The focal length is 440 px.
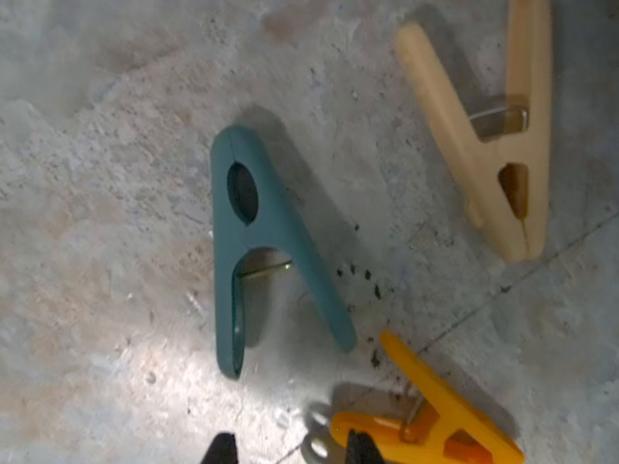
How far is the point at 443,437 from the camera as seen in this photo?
4.72 inches

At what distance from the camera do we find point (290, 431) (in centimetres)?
12.6

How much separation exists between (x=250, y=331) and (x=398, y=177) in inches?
2.17

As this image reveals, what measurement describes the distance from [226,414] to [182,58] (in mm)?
91

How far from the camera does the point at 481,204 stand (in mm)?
105

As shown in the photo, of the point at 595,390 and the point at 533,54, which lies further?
the point at 595,390

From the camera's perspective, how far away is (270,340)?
0.121 metres

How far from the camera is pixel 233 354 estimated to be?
0.390 feet

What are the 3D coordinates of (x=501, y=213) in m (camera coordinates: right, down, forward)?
(0.045, -0.004, 0.107)

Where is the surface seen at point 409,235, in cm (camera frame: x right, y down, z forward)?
(2.6, 0.1, 11.7)

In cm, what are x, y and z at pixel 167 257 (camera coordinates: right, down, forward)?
(-3.8, 0.6, 11.7)

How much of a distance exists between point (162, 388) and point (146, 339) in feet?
0.046

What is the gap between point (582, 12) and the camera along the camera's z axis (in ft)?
0.359

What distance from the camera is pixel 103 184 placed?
4.45 inches

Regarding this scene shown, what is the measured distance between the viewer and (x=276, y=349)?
0.399 feet

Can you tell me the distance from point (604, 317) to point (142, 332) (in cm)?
12.3

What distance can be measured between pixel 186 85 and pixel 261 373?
75 millimetres

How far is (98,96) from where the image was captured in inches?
4.30

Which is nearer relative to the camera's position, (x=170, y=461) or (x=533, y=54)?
(x=533, y=54)
